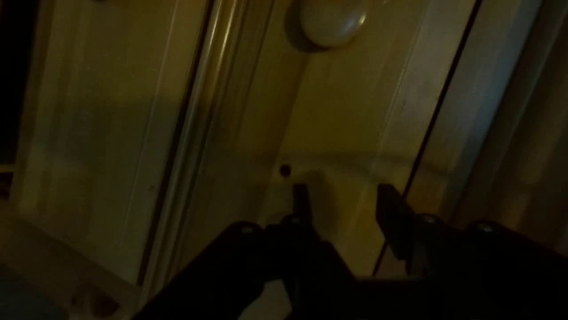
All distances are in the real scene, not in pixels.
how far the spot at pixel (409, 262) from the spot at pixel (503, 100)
5.2 in

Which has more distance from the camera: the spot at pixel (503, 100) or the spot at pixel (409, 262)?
the spot at pixel (503, 100)

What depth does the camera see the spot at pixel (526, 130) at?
7.4 in

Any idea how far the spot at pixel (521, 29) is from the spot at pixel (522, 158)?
3.0 in

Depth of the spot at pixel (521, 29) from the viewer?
7.5 in

